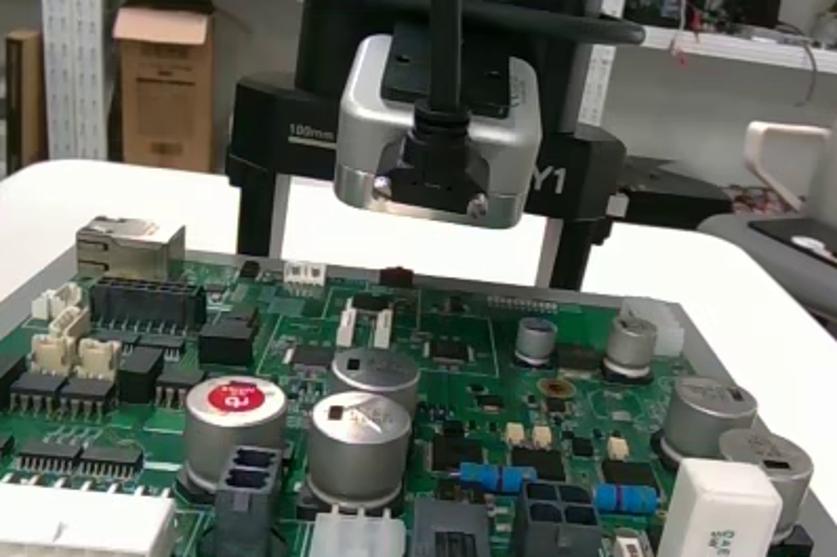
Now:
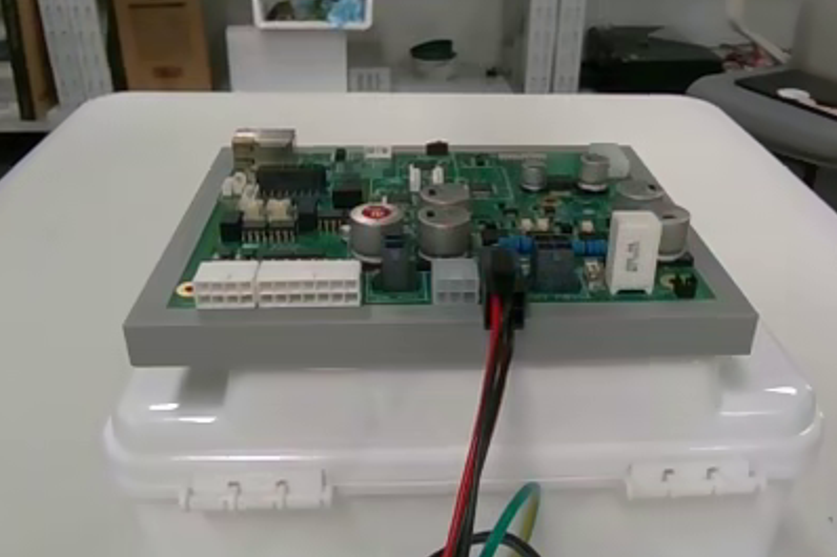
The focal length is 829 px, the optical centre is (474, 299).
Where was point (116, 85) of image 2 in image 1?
[110, 155]
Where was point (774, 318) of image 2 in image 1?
hidden
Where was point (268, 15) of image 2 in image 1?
hidden
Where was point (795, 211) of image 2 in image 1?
out of view
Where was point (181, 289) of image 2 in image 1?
out of view
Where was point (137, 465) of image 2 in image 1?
out of view
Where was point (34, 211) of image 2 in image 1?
out of view
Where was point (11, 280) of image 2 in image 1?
out of view
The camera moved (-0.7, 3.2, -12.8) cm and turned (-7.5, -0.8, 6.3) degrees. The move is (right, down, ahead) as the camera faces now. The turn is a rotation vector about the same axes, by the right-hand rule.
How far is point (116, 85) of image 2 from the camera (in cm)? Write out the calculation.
Match in image 1: (110, 155)
Lens distortion: small
With the camera's turn undone = (110, 155) rotated by (7.5, 0.8, -6.3) degrees = (94, 83)
Shift in x = 94 − 116 = -22 px
Pixels from centre = 94 − 474 = -380 px
Depth = (focal length × move right − pixels from centre × move ahead) ÷ shift = (829 × (-0.7) − (-380) × (-12.8)) ÷ (-22) = (-580.3 − 4864) ÷ (-22) = -5444.3 ÷ (-22) = 247.5 cm
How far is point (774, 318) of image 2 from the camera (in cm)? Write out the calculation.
Match in image 1: hidden, so can't triangulate
Depth by eye ≈ 56.8 cm
